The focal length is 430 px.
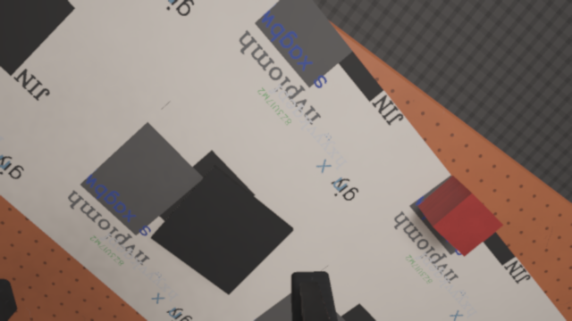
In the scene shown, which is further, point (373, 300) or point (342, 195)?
point (373, 300)

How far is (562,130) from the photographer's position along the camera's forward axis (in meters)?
1.091

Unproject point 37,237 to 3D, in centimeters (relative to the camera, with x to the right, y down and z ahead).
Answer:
(-21.4, 6.7, 36.9)

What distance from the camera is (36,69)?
1.062ft

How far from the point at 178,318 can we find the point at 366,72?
27.7 cm

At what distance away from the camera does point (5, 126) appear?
337mm

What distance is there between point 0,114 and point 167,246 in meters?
0.167

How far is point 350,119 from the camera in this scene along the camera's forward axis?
337 millimetres

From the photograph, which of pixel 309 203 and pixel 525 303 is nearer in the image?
pixel 309 203

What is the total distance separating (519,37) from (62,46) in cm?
102.9

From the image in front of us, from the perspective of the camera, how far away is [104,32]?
1.035ft

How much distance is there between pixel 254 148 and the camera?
0.344 meters

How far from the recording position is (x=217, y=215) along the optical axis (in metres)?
0.357

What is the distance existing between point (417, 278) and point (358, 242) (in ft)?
0.216

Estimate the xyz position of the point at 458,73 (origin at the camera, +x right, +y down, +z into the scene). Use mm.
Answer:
(421, -213, 1044)

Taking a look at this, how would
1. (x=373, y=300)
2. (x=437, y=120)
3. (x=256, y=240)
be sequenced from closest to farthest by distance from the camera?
(x=437, y=120) → (x=256, y=240) → (x=373, y=300)

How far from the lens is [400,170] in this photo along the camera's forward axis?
1.152 feet
